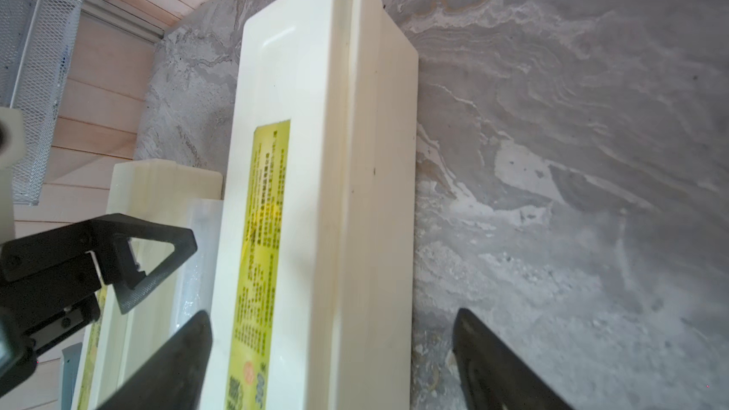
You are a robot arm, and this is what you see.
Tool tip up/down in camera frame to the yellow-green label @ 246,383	Down
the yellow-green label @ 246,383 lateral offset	Left by 40 mm
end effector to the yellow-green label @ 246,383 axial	11 mm
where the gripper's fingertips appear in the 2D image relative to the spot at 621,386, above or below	Above
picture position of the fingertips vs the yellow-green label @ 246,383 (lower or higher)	Higher
